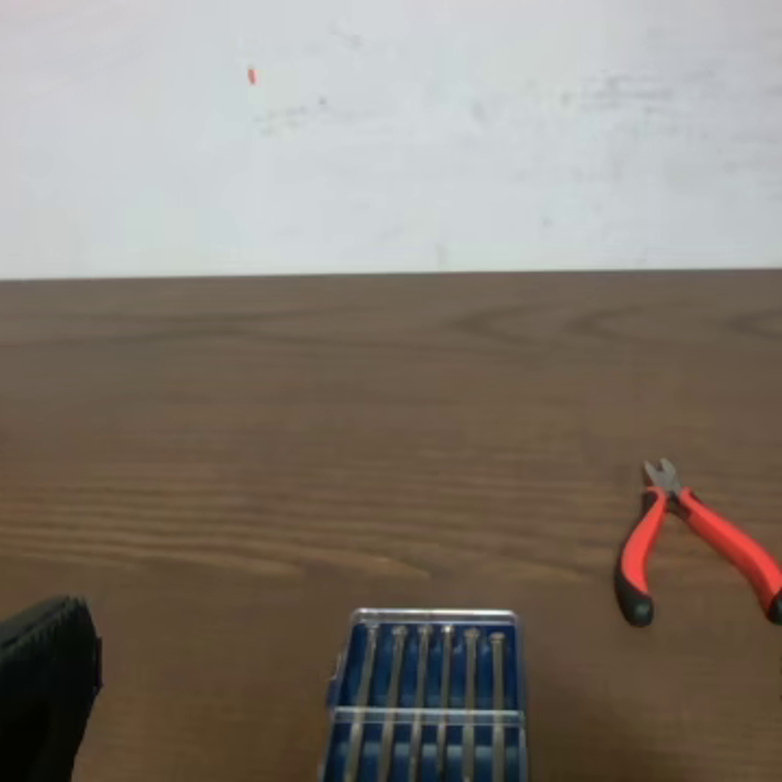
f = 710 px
[request] What is the forward (approach-axis) distance from the jaw tips to the handle @ (628, 574) in metres? A rough figure will do.
[reply] 0.17 metres
[request] Would you say the handle @ (628, 574) is left or right of the gripper?
[reply] right
